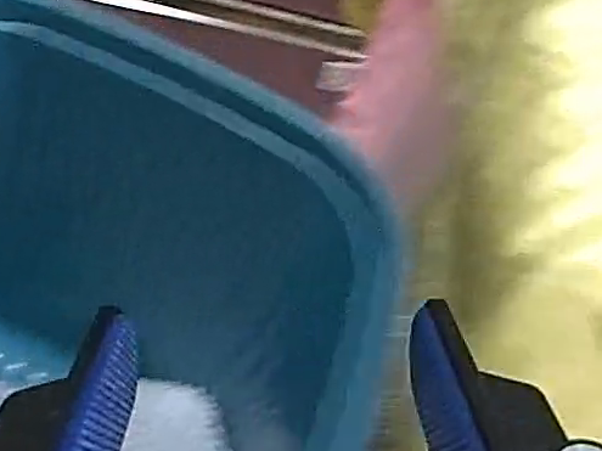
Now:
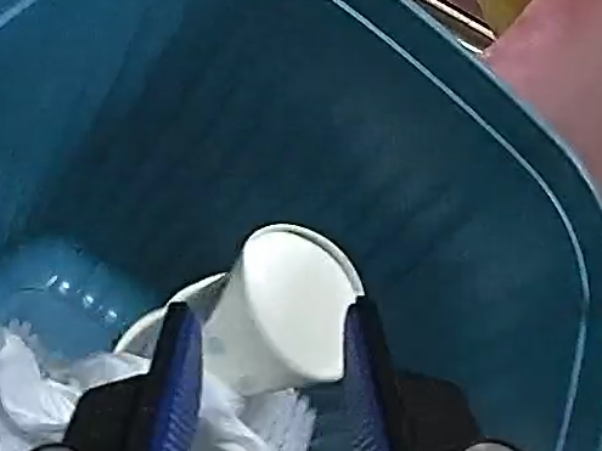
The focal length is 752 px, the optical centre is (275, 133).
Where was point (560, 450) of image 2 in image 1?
[368, 395]
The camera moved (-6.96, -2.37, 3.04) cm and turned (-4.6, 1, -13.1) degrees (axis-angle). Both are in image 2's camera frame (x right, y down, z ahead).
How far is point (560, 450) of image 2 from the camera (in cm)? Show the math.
Match in image 1: (368, 395)
Lens distortion: too large to triangulate
Depth by eye ~ 17.9 cm
